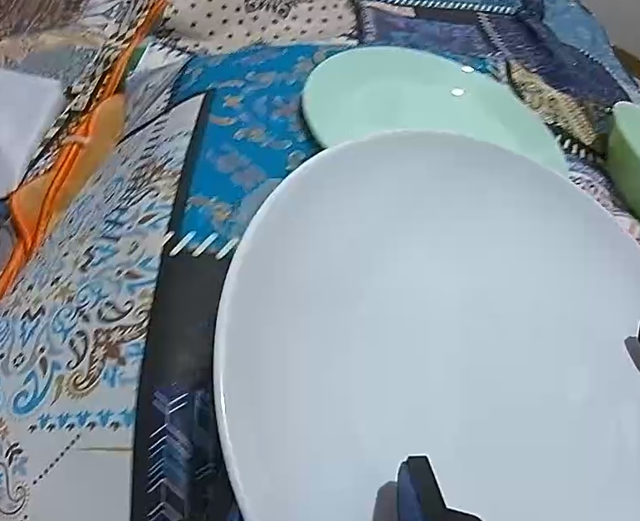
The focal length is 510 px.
* **front-most of the spot at (x=359, y=428), the spot at (x=405, y=158):** the spot at (x=359, y=428)
* **front-most of the spot at (x=614, y=407), the spot at (x=266, y=208):** the spot at (x=266, y=208)
* **front-most of the spot at (x=230, y=61), the spot at (x=410, y=171):** the spot at (x=410, y=171)
* **camera range to the spot at (x=457, y=248):** 0.169 meters
